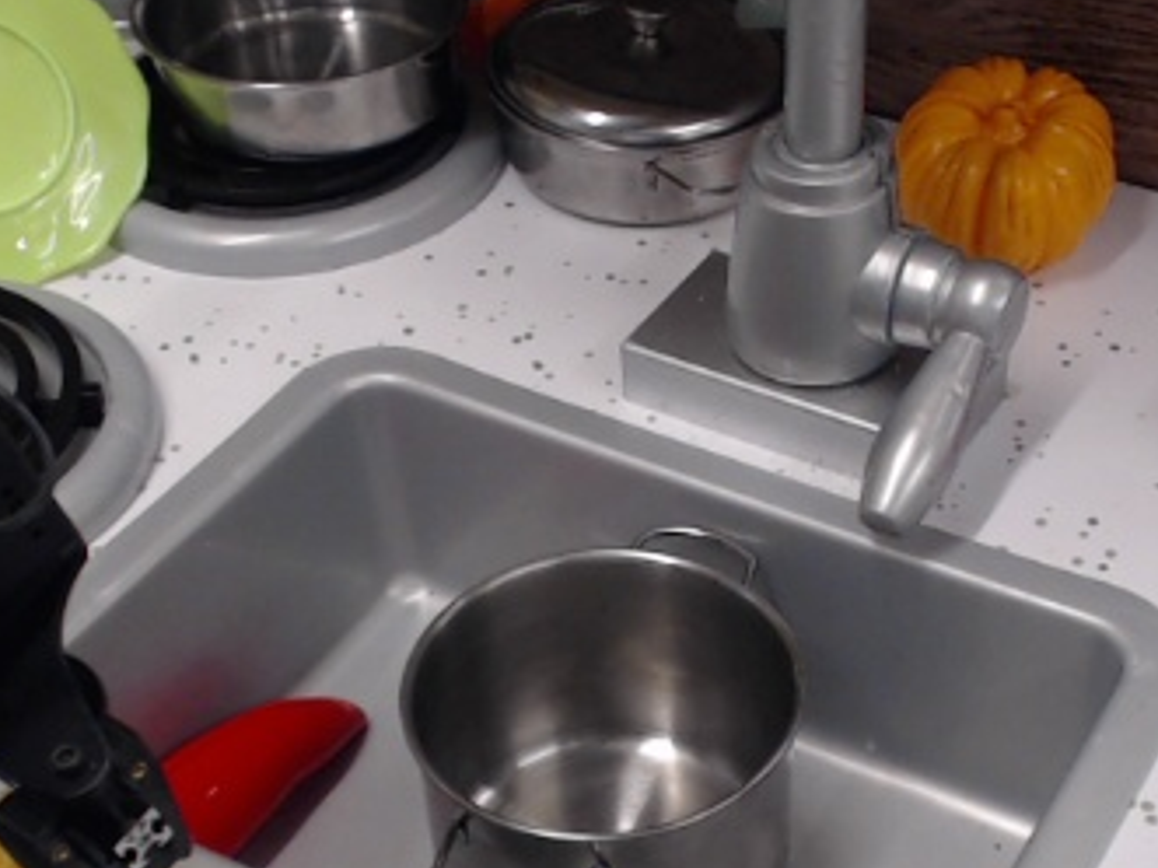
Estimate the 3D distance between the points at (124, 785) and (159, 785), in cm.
2.0
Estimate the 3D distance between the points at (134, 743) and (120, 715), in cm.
0.6
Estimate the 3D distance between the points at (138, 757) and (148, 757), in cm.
0.3
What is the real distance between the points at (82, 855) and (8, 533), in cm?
5.8
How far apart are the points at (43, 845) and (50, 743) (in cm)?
2.1
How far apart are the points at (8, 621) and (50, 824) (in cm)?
3.8
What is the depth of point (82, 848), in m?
0.379
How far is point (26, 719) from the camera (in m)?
0.367
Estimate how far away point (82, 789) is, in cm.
36.0
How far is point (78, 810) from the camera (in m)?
0.374
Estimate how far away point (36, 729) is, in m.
0.365
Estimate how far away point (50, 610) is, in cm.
37.8
